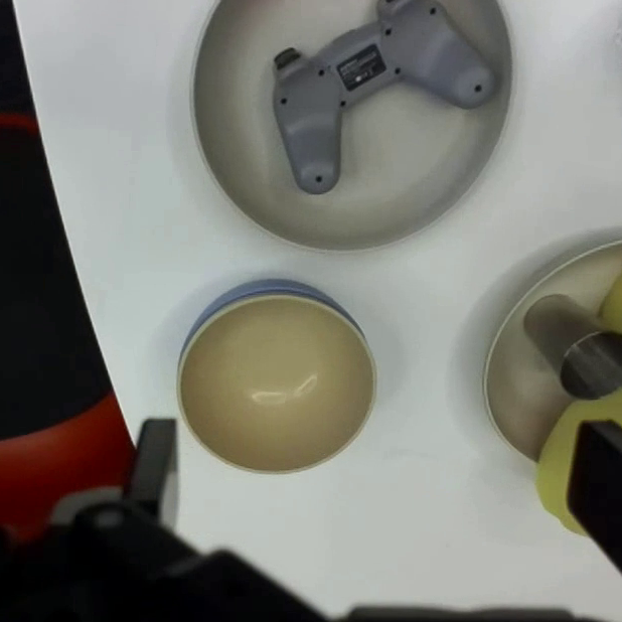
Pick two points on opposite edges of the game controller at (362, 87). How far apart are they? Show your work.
Actual span ≈ 13.3 cm
Opposite edges: (280, 134), (458, 34)
Span in pixels = √((458 - 280)² + (134 - 34)²) = 204 px
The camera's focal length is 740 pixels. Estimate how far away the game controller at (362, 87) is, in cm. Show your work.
Distance = focal length · actual span / span in pixels = 740 · 13.3 / 204 = 48.2 cm
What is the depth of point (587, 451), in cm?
15.4
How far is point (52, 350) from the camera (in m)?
1.006
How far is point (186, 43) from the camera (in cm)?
52.7
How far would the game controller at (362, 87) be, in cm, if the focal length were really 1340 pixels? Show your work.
Distance = focal length · actual span / span in pixels = 1340 · 13.3 / 204 = 87.4 cm
